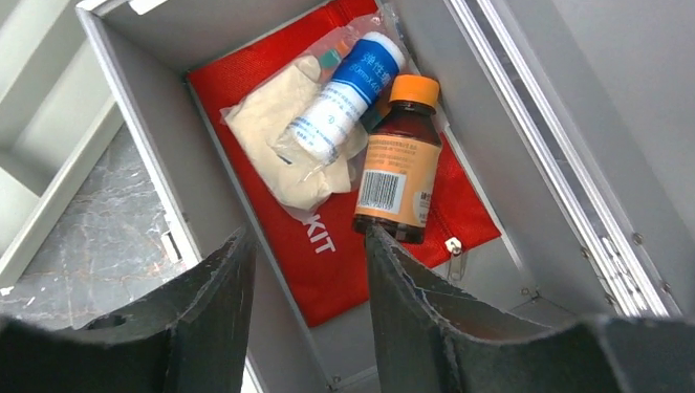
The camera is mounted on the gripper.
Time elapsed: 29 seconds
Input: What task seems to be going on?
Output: Picking or placing a bottle
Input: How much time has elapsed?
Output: 29 seconds
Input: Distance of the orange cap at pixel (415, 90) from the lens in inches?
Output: 10.6 in.
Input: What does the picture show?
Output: A black two-fingered gripper reaches into a grey container holding a red pouch, a brown bottle and a clear plastic bag of items.
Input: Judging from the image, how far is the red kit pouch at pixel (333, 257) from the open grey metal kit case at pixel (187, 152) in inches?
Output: 4.6 in.
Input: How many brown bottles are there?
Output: There is one brown bottle.
